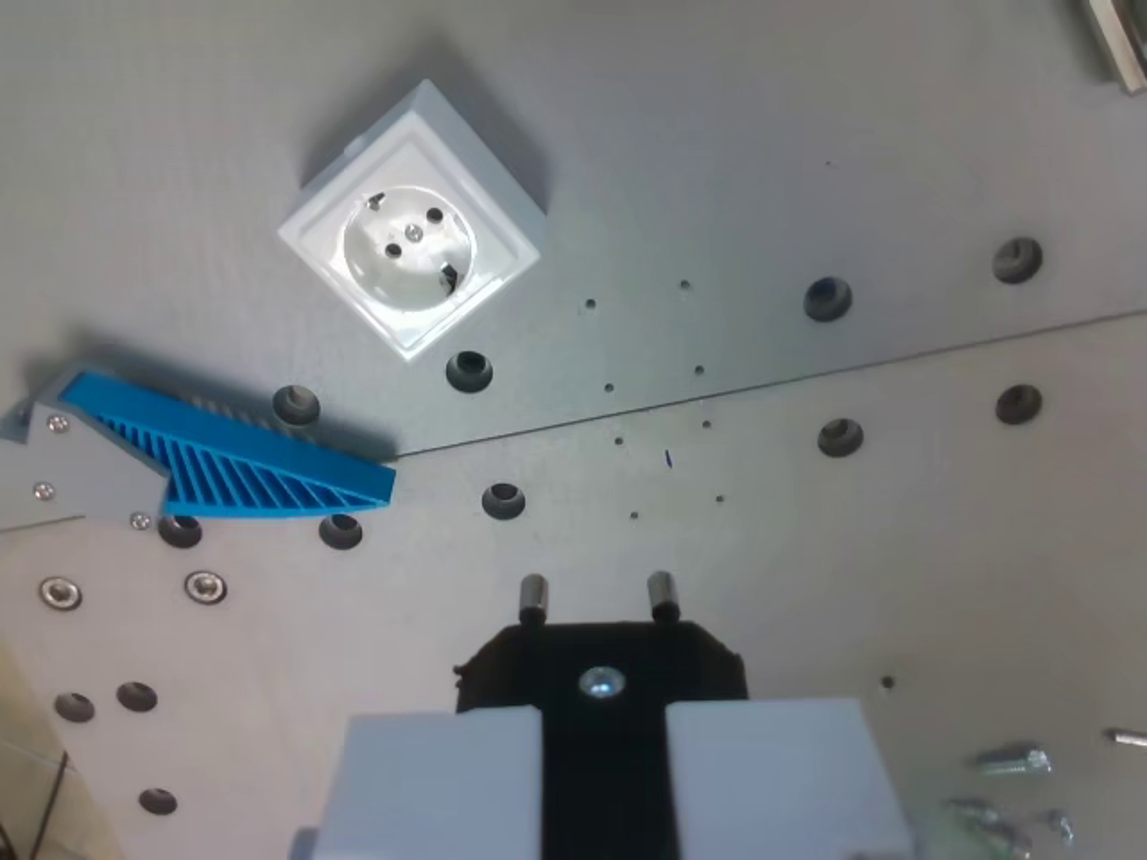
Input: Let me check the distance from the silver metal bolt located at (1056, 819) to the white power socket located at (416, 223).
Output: Just about 430 millimetres.
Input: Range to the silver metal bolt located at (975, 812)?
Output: Depth: 547 millimetres.
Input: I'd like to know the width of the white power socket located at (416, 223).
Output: About 72 millimetres.
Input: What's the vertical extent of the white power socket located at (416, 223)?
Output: It stands 51 millimetres high.
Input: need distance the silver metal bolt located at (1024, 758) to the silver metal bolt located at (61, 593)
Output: That's roughly 440 millimetres.
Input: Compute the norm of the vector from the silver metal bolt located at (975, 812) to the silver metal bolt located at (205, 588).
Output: That's roughly 378 millimetres.
